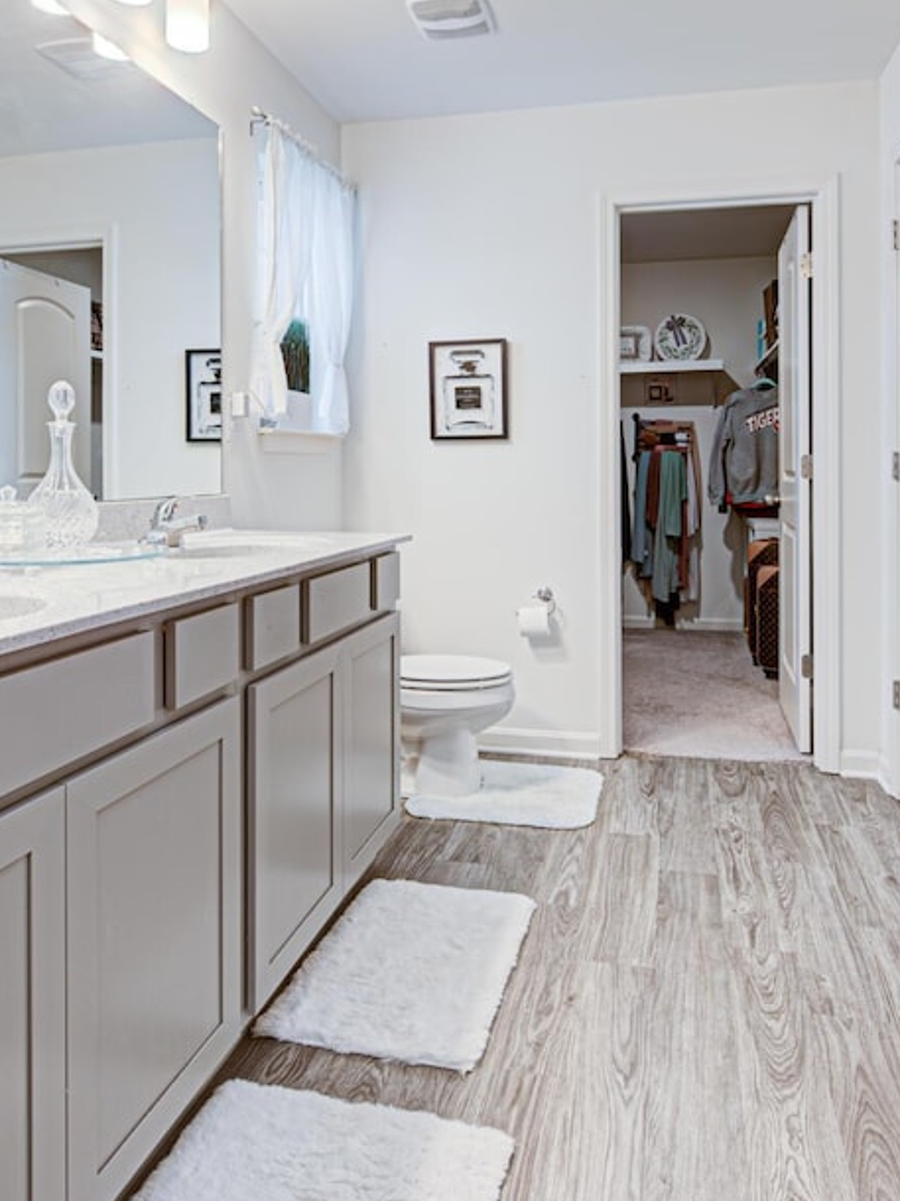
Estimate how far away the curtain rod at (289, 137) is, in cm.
298.4
